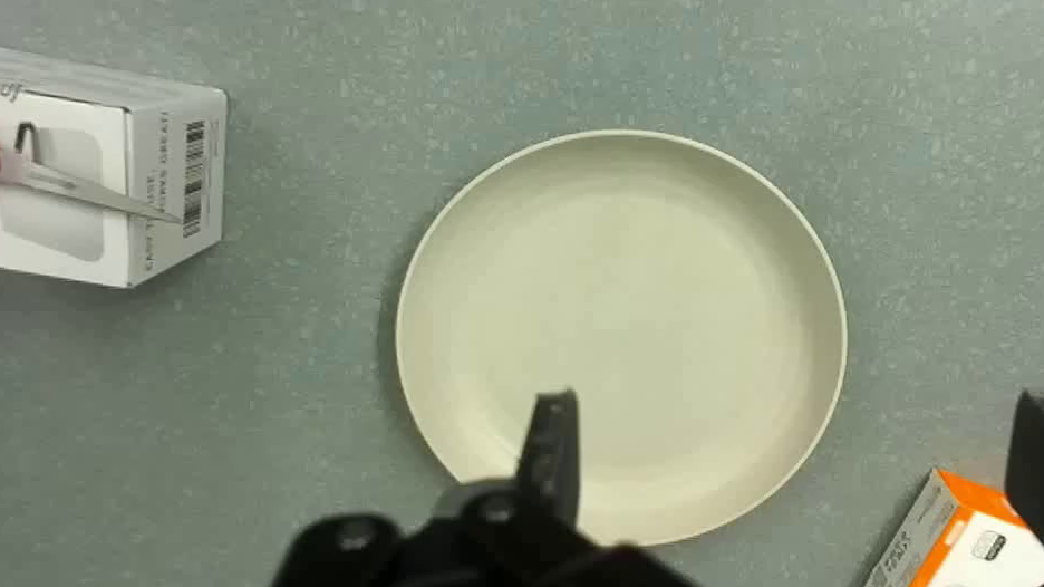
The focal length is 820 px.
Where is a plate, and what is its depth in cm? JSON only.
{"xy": [629, 310], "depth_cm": 48.1}
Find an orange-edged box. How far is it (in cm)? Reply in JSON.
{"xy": [975, 578], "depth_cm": 49.6}
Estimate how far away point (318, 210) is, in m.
0.466
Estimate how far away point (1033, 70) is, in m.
0.436
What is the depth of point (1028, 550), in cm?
48.9
